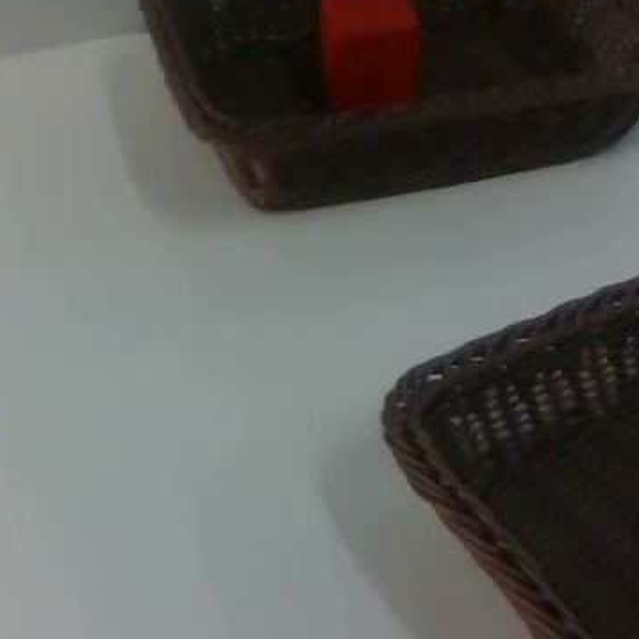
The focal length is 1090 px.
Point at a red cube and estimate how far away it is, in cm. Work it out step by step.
Location: (368, 43)
Endpoints: (320, 52), (420, 46)
Size in the image = √((420 - 320)² + (52 - 46)²) = 100 px
Physical size ≈ 5.6 cm
Depth = focal length × physical size / size in the image = 1090 × 5.6 / 100 = 61.0 cm
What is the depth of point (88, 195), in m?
0.64
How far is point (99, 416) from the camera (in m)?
0.53
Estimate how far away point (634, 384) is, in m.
0.50
